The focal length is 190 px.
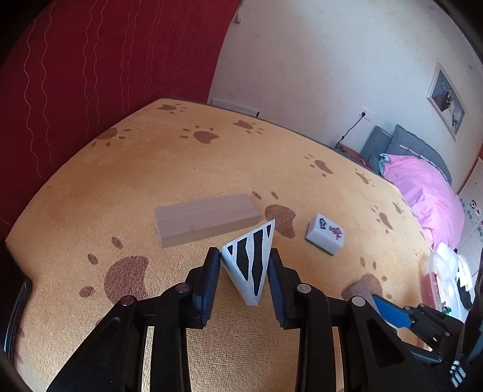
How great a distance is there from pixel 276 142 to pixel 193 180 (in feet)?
0.651

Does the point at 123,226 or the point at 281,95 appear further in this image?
the point at 281,95

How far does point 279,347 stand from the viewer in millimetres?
101

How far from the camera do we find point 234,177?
218 millimetres

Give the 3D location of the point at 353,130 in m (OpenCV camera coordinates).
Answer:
(1.040, -0.696, 1.417)

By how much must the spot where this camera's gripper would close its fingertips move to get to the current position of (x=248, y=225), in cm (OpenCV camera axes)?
(0.6, -1.6, 3.8)

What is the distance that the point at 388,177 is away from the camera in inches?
46.71

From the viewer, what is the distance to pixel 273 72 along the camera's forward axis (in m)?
1.176

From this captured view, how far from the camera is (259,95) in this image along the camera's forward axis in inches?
51.93

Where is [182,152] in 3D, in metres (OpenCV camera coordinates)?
(-0.076, -0.067, 0.224)

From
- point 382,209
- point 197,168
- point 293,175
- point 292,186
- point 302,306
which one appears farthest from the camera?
point 382,209

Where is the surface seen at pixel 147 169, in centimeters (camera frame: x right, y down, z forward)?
(-10.4, -3.9, 18.4)

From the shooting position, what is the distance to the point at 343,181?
0.312m

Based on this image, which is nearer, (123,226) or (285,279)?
(285,279)

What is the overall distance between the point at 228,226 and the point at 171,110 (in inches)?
11.54

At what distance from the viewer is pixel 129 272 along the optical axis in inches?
4.24

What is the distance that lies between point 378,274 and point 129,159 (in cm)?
33.5

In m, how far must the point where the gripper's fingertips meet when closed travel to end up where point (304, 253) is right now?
0.071

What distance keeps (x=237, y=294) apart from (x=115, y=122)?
32.6cm

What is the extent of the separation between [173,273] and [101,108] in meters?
0.267

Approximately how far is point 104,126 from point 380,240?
0.472 m

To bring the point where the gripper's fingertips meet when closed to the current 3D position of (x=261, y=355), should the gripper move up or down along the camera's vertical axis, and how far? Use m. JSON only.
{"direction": "down", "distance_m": 0.066}

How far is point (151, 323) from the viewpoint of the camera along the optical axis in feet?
0.207

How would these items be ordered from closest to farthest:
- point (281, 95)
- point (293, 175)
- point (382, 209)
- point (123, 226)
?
point (123, 226) < point (293, 175) < point (382, 209) < point (281, 95)

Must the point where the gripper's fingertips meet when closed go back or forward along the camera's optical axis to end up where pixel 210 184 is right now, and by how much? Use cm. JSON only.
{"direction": "forward", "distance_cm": 6.6}

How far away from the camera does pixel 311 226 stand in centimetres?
17.9

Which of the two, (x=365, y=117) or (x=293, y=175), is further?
(x=365, y=117)
